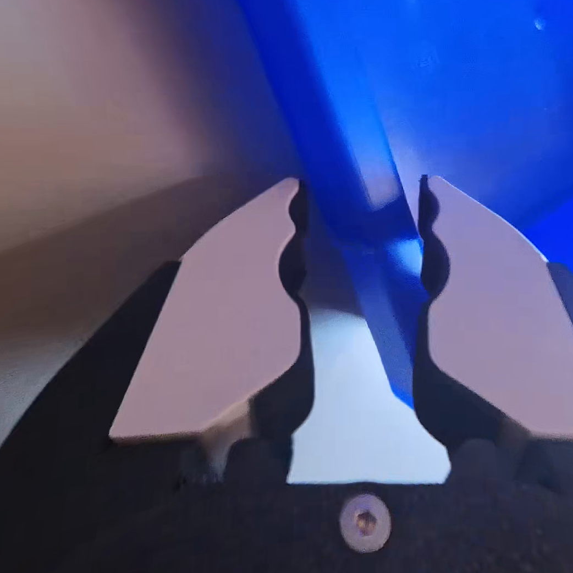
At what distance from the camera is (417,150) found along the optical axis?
0.17 metres

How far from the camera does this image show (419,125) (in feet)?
0.54

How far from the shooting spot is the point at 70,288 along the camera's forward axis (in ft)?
0.47

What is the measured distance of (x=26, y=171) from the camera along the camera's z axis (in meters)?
0.13

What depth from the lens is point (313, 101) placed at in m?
0.11

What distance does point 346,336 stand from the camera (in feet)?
0.59

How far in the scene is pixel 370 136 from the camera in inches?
4.24

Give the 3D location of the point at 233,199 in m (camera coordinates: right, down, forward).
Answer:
(-0.016, -0.031, 0.151)

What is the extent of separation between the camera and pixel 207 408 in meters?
0.07

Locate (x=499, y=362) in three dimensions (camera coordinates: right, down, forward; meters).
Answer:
(0.035, 0.012, 0.070)

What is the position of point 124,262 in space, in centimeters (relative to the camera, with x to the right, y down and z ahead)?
(-4.7, -1.0, 14.5)

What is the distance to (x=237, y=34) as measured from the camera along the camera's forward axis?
0.451 feet
